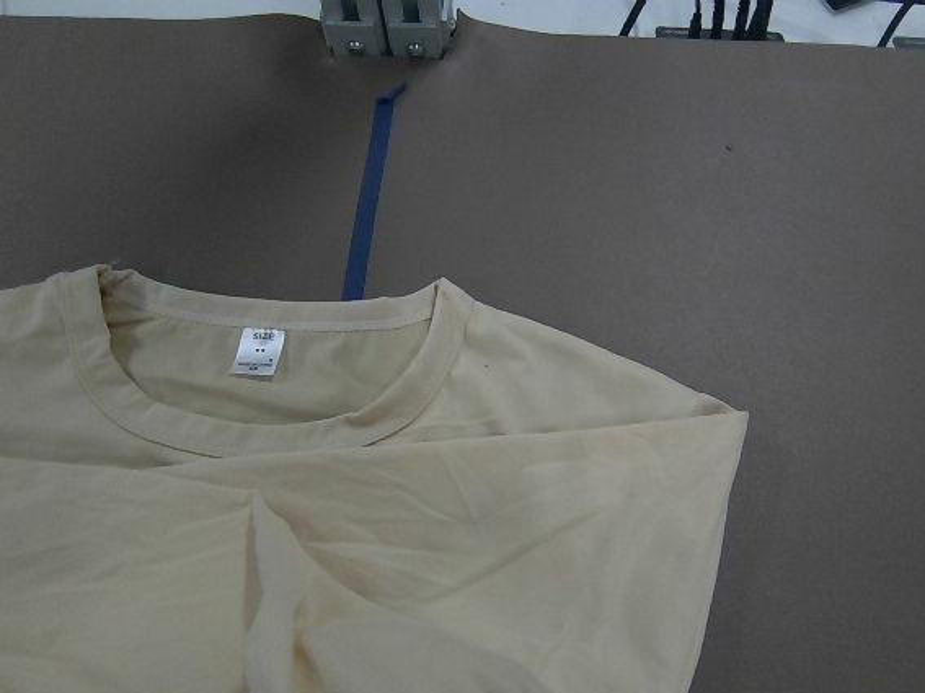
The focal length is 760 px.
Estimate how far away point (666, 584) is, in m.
0.311
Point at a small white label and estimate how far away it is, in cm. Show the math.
Position in the image: (258, 351)
Edges: (251, 373), (264, 328)
Span in pixels = sqrt((264 - 251)**2 + (373 - 328)**2) = 47 px
True span ~ 2.3 cm
Distance from the camera = focal length * true span / span in pixels = 760 * 2.3 / 47 = 37.2 cm
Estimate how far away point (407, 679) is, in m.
0.257
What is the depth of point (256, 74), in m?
0.422
